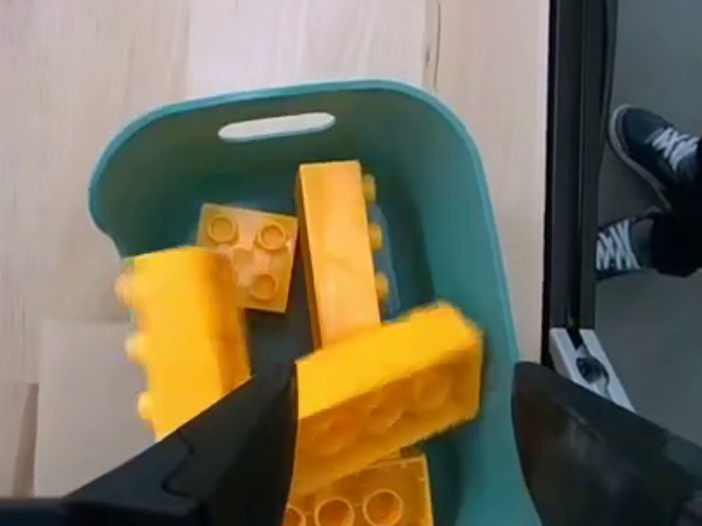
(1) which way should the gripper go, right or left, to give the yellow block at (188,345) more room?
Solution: right
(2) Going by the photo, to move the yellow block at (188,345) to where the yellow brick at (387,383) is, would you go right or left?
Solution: right
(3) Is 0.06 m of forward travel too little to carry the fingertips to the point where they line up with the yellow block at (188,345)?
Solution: no
